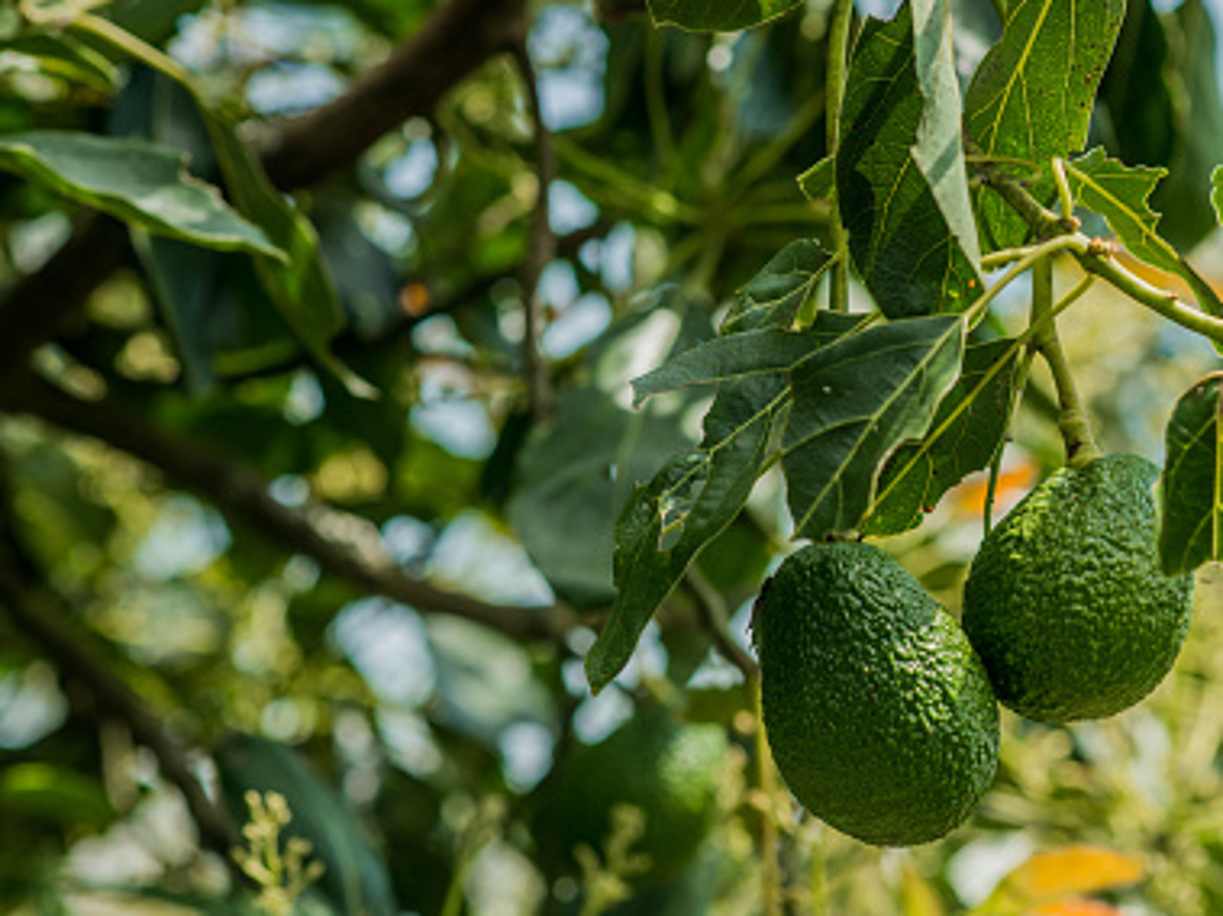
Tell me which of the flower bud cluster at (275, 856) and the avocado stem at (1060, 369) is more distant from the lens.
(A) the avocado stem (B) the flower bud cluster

B

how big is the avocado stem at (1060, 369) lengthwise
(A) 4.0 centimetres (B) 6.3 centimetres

B

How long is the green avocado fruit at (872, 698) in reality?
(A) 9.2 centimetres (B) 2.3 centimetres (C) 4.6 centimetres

A

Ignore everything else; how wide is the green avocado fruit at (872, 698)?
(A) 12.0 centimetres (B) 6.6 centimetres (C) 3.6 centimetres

B

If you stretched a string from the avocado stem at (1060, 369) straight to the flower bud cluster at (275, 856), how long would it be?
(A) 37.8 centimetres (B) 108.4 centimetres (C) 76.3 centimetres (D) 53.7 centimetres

A

